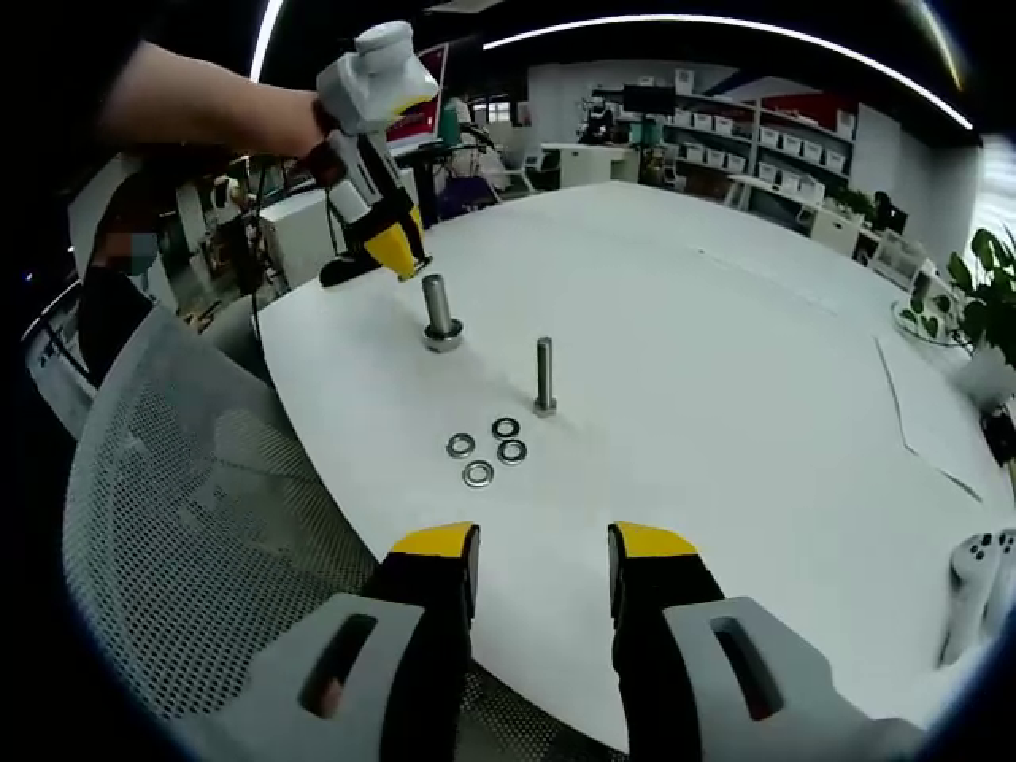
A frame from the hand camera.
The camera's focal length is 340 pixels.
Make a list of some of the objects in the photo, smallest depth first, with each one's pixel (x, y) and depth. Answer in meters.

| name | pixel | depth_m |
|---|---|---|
| metal washer | [486, 470] | 0.205 |
| metal bolt | [545, 404] | 0.233 |

